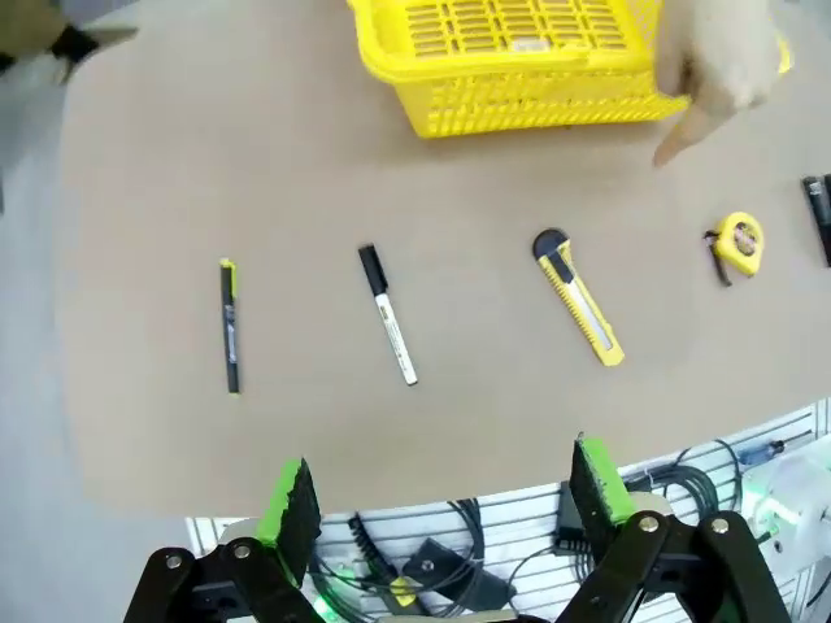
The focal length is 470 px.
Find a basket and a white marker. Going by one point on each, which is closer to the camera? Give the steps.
Basket: pixel (471, 65), depth ≈ 26.0 cm
White marker: pixel (368, 253), depth ≈ 43.1 cm
Compare the depths: 26.0 < 43.1
Closer: basket
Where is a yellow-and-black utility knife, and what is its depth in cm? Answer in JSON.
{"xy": [552, 245], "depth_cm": 43.0}
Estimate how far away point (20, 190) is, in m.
1.352
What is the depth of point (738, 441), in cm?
56.9
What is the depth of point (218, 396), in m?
0.436
